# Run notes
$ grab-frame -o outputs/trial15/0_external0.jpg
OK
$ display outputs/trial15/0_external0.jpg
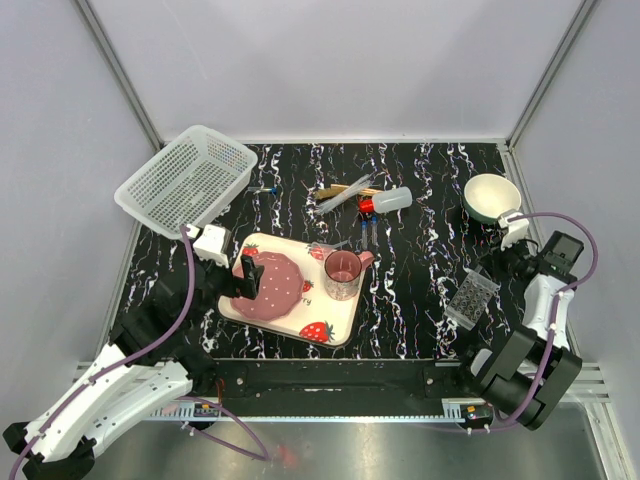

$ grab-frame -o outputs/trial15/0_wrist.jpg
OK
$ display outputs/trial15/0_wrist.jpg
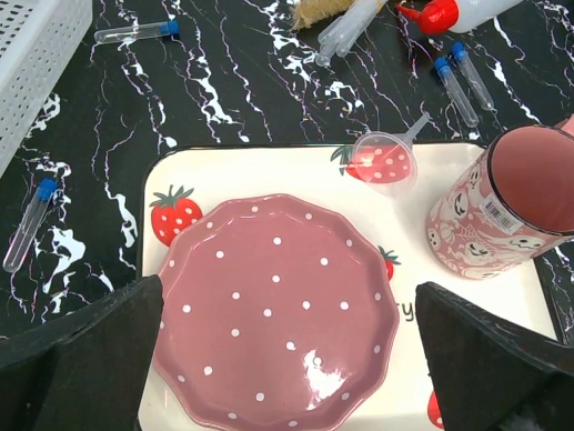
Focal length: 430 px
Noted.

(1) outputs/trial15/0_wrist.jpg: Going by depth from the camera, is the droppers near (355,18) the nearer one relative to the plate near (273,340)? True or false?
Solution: false
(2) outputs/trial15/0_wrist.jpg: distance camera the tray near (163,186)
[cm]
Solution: 39.2 cm
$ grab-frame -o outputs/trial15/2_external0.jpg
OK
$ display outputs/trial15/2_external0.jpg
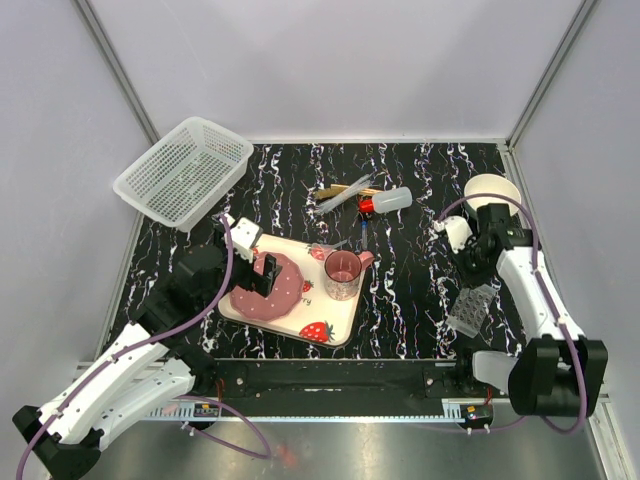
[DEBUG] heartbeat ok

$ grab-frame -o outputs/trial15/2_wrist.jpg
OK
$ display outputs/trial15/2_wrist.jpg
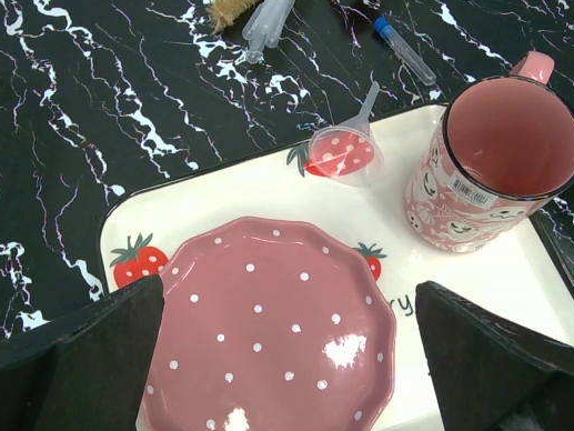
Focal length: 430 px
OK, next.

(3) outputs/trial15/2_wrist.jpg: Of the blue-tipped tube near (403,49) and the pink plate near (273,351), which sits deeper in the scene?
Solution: the blue-tipped tube
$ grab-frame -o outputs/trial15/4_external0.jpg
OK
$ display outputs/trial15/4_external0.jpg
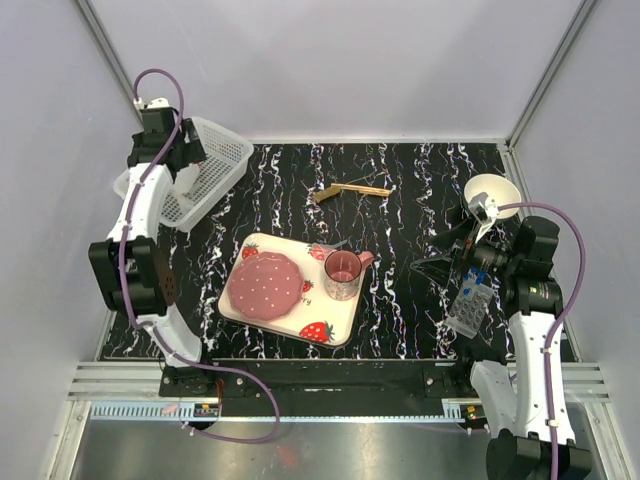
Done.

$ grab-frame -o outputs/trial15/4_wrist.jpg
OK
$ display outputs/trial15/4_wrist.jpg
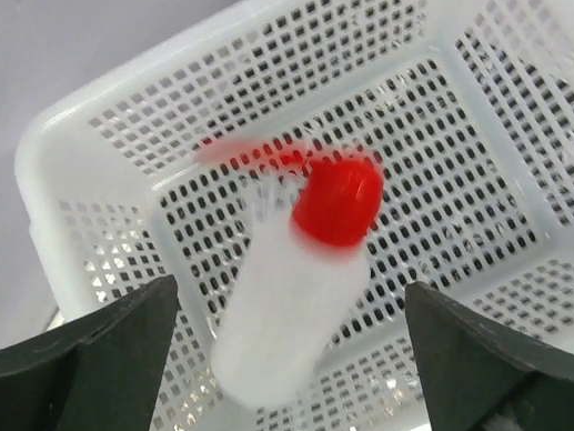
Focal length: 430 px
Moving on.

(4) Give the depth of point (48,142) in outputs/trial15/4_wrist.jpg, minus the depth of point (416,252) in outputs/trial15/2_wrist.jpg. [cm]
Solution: -8.8 cm
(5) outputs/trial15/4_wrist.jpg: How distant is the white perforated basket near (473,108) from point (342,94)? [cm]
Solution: 10.4 cm
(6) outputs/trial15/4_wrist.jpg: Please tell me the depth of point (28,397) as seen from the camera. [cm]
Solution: 6.5 cm
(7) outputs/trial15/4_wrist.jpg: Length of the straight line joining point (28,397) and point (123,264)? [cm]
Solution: 24.4 cm
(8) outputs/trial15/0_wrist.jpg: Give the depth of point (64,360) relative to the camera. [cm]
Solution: 8.3 cm
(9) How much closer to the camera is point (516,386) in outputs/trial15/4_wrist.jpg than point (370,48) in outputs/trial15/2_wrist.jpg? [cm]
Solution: 36.2 cm
